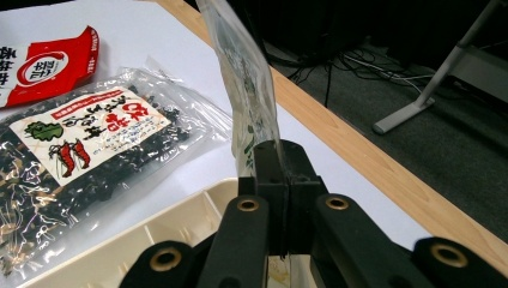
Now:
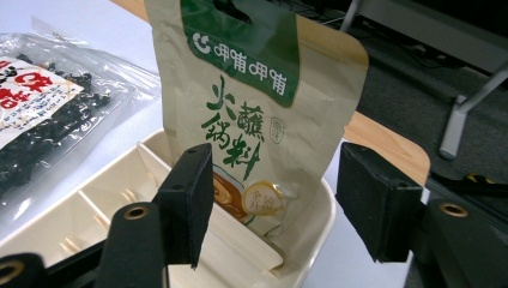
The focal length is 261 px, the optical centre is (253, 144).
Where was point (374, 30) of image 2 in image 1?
[467, 92]
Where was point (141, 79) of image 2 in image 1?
[219, 121]
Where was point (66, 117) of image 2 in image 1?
[151, 146]
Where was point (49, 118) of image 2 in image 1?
[138, 144]
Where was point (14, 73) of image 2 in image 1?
[123, 102]
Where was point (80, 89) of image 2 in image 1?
[168, 122]
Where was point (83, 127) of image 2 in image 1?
[162, 158]
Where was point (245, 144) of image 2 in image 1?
hidden
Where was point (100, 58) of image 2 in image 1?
[189, 96]
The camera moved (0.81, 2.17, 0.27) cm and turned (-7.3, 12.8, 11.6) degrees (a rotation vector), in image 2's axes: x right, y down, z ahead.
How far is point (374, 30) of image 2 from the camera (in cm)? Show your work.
In image 1: (467, 92)
Lens distortion: small
Corrected for the turn = (467, 92) rotated by (7.3, -12.8, -11.6) degrees = (374, 33)
Shift in y = 33 - 30 = 3 px, too small to triangulate
Estimated depth ≈ 179.9 cm
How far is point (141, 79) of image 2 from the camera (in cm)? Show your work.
In image 1: (219, 121)
Lens distortion: small
Corrected for the turn = (219, 121) rotated by (7.3, -12.8, -11.6) degrees = (148, 99)
Shift in y = 99 - 79 = 20 px
Pixels from centre = 99 - 144 = -45 px
Depth = (focal length × move down - pixels from centre × move ahead) / shift = (261 × 2.17 - (-45) × 0.27) / 20 = (566.37 - (-12.15)) / 20 = 578.52 / 20 = 28.9 cm
